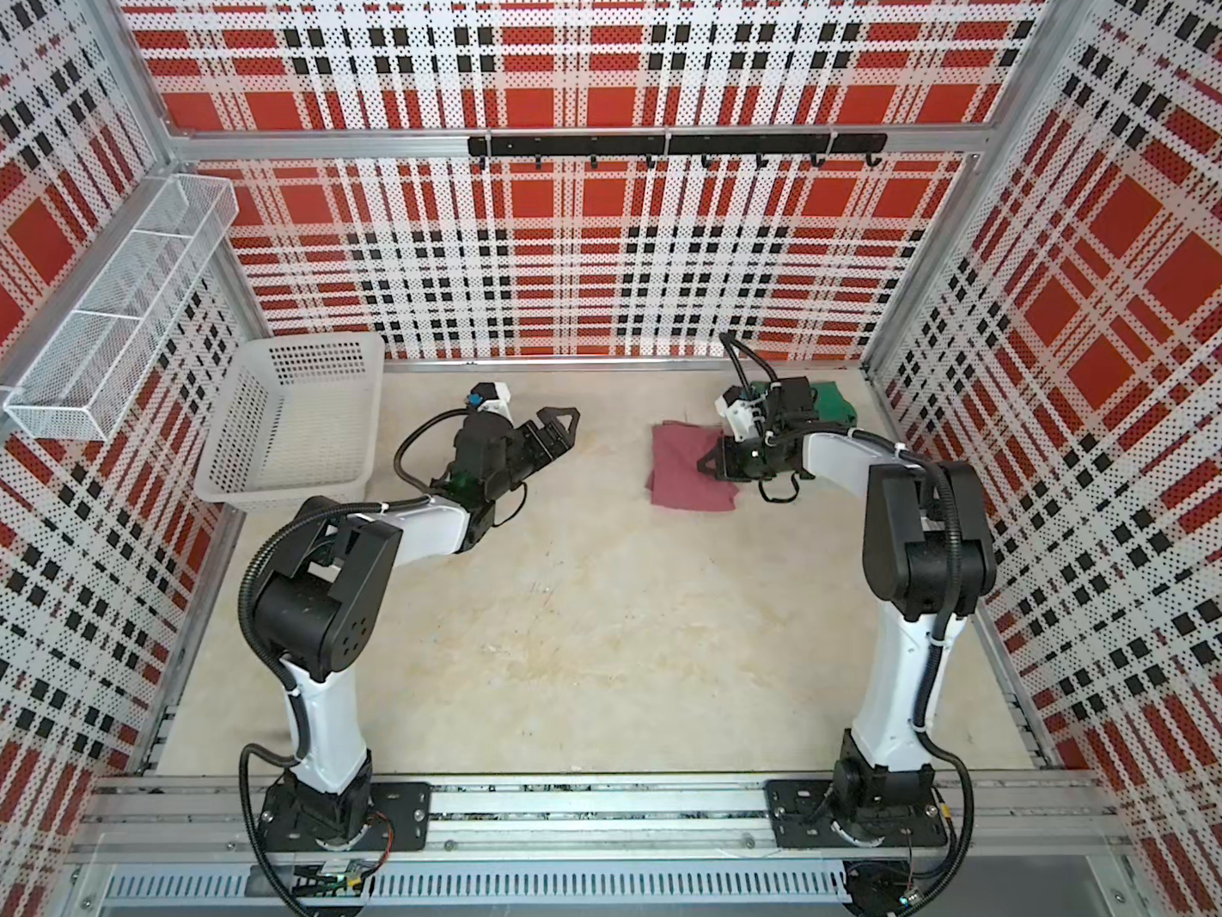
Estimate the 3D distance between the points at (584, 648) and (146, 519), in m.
0.642
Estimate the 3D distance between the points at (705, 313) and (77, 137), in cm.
99.3
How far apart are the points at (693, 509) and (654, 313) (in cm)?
40.8
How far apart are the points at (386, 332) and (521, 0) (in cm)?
63.5
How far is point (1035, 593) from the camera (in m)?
0.870
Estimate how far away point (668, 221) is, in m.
1.051
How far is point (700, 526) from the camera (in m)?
1.005
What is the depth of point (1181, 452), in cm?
66.7
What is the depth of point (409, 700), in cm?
84.3
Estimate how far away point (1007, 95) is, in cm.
86.7
